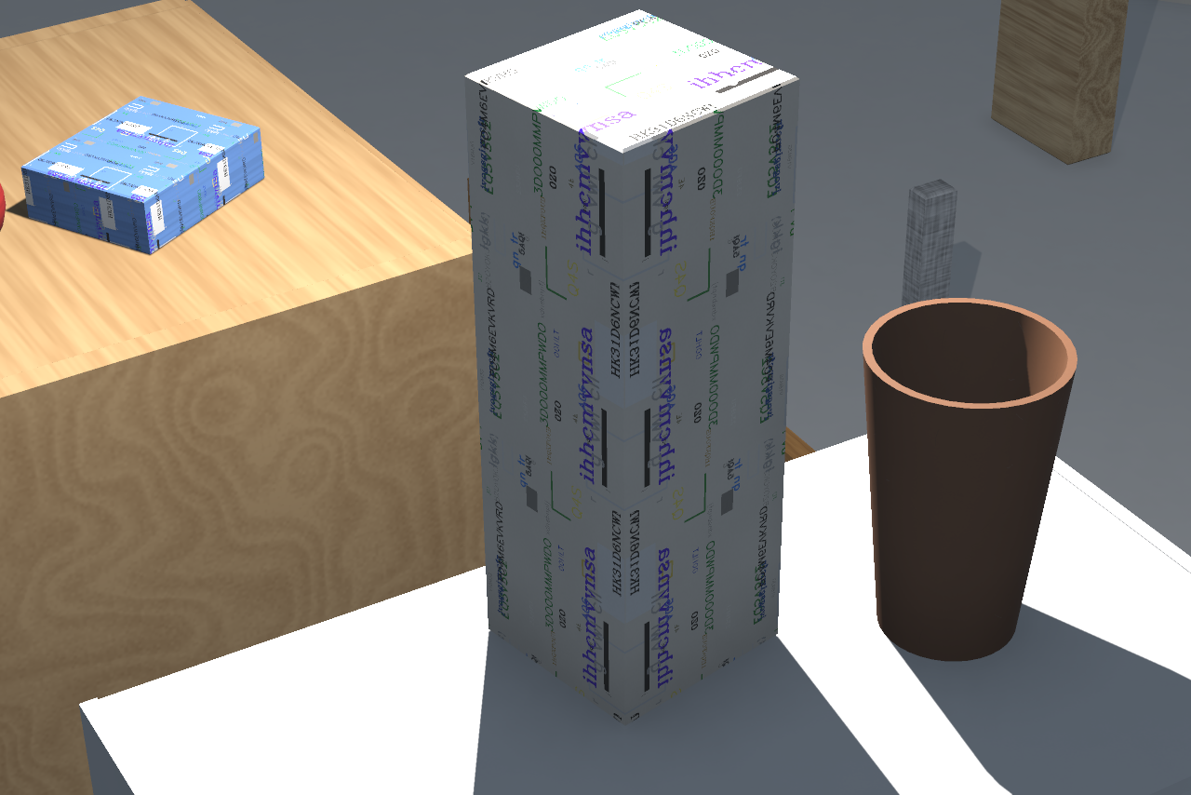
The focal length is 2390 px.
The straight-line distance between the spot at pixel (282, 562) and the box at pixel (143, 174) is 19.8 centimetres.
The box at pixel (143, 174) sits 114.5 centimetres from the camera.
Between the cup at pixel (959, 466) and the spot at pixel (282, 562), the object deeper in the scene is the spot at pixel (282, 562).
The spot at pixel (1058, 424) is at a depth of 75.7 centimetres.
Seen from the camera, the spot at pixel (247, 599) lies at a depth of 115.9 centimetres.
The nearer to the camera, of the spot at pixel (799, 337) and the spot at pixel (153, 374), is the spot at pixel (153, 374).
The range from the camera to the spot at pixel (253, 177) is 119.5 centimetres.
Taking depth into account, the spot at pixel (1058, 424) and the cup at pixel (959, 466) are 3.6 centimetres apart.
